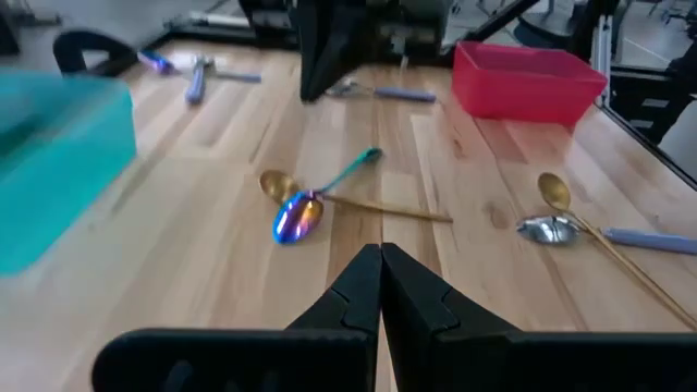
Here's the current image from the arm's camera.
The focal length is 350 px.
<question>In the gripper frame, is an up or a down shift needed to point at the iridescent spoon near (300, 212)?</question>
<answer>down</answer>
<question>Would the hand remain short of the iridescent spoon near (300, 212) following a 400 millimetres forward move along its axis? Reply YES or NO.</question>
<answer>NO.</answer>
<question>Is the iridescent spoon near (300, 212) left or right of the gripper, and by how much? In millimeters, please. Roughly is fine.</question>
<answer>left 53</answer>
